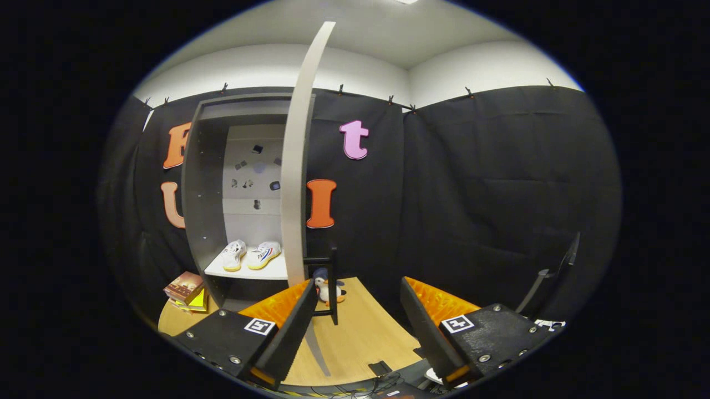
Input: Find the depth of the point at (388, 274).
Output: 122.8 centimetres
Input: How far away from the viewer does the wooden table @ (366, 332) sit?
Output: 56.5 centimetres
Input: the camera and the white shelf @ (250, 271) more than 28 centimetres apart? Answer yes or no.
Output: yes
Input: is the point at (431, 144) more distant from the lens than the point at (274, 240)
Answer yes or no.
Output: yes
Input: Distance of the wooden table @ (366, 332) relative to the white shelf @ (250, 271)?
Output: 51.8 centimetres
